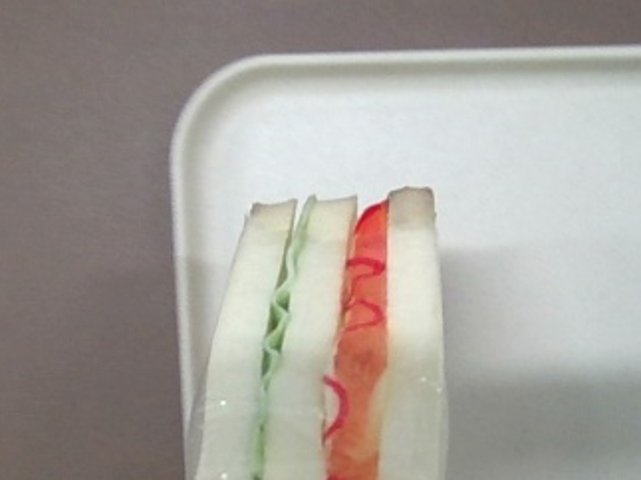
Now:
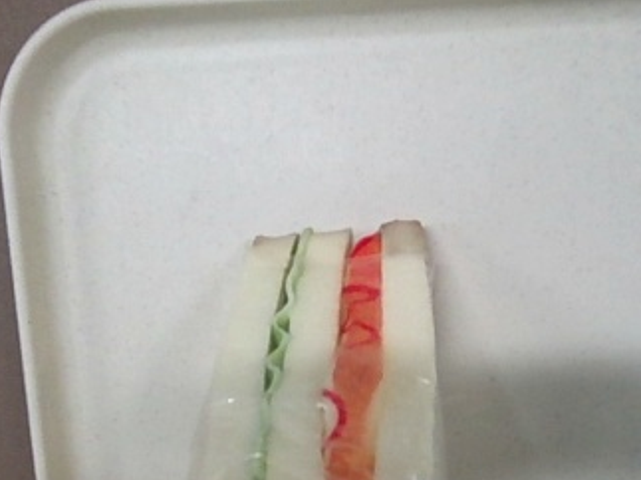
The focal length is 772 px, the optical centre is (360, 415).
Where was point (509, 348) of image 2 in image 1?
[569, 341]
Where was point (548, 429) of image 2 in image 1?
[598, 408]
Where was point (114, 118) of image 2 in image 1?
[261, 148]
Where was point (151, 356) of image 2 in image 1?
hidden
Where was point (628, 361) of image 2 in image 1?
out of view
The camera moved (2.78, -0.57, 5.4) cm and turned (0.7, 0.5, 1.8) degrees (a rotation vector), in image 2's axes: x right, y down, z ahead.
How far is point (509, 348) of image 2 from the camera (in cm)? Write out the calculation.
Same point in image 1: (569, 341)
Lens distortion: small
Corrected for the turn = (569, 341) rotated by (-0.7, -0.5, -1.8) degrees = (559, 344)
Parallax in x = 559 - 509 = 50 px
Pixels from centre = 559 - 360 = 199 px
Depth = (focal length × move right - pixels from centre × move ahead) / parallax = (772 × 2.78 - 199 × 5.4) / 50 = (2146.16 - 1074.6) / 50 = 1071.56 / 50 = 21.4 cm
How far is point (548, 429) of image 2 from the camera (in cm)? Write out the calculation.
Same point in image 1: (598, 408)
Lens distortion: small
Corrected for the turn = (598, 408) rotated by (-0.7, -0.5, -1.8) degrees = (590, 410)
Parallax in x = 590 - 548 = 42 px
Pixels from centre = 590 - 360 = 230 px
Depth = (focal length × move right - pixels from centre × move ahead) / parallax = (772 × 2.78 - 230 × 5.4) / 42 = (2146.16 - 1242) / 42 = 904.16 / 42 = 21.5 cm
